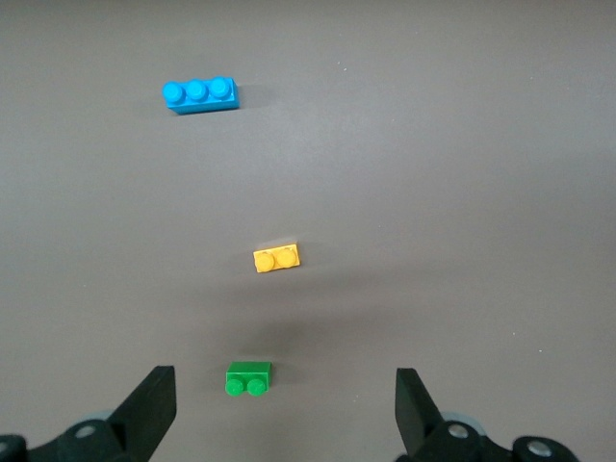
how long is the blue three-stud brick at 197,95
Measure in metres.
About 0.096 m, I think.
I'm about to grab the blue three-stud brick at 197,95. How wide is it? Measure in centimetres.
My estimate is 4.8 cm.
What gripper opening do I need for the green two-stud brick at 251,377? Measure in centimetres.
About 6.4 cm.
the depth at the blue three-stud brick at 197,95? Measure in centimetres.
Roughly 50.0 cm from the viewpoint.
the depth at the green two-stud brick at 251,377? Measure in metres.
It's roughly 0.560 m from the lens.
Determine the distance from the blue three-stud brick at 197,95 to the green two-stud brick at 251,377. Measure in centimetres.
Around 41.1 cm, point to point.
